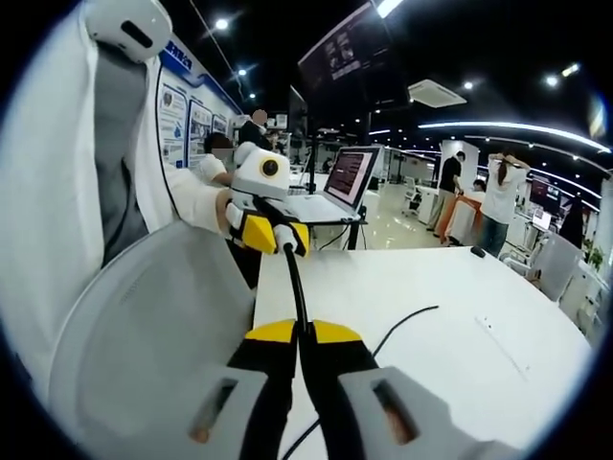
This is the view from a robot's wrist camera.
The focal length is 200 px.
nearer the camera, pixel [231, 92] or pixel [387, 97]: pixel [387, 97]
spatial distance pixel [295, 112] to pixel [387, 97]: 1.06m
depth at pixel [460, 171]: 2.44m
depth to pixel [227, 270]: 0.40m
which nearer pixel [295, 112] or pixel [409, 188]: pixel [295, 112]
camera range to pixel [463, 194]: 2.19m
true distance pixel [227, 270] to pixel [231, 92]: 4.09m
